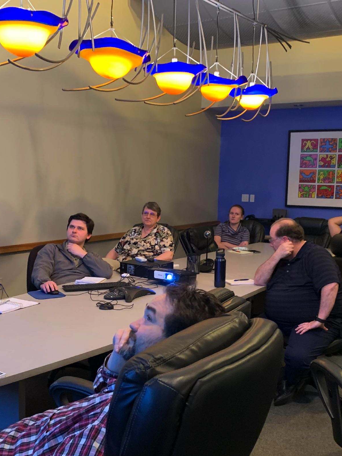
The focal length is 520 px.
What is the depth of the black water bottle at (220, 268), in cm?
353.7
